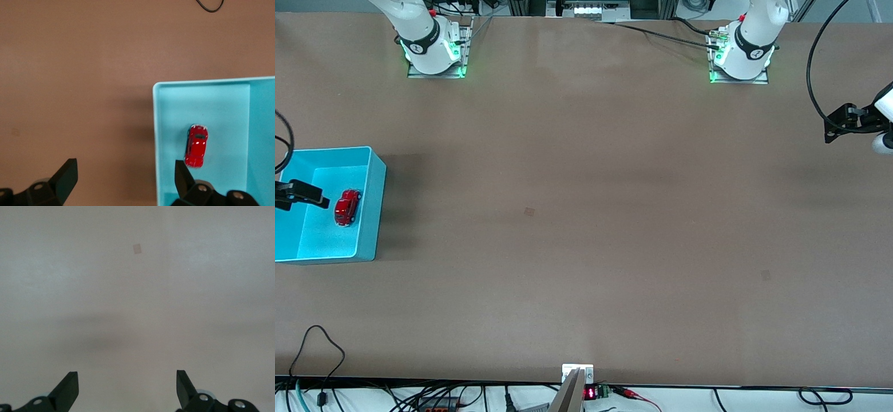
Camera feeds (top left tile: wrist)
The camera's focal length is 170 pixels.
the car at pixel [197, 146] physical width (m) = 0.05
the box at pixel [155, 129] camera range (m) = 0.34
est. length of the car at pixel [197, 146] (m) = 0.11
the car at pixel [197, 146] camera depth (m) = 0.40
